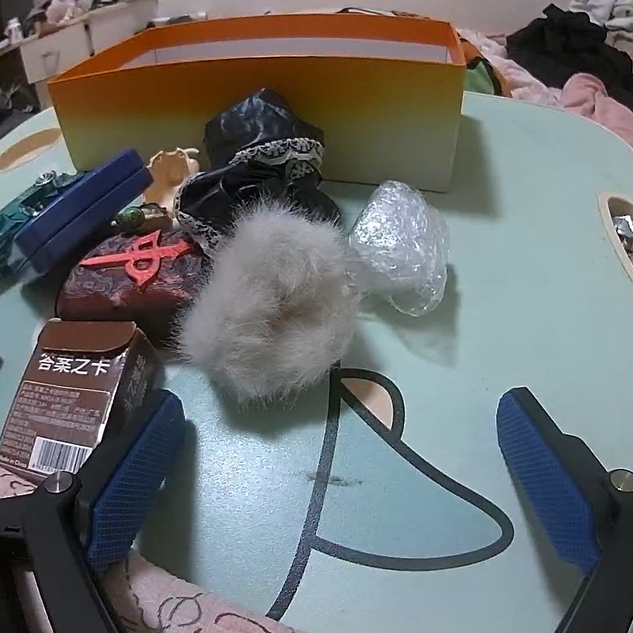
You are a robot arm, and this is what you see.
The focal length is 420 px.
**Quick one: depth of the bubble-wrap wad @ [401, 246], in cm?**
12.8

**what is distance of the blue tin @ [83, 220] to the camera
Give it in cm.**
13.1

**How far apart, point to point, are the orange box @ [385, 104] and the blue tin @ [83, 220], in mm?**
131

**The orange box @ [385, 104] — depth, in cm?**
16.7

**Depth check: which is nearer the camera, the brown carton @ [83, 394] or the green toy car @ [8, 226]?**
brown carton

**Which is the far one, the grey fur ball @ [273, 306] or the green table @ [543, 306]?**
green table

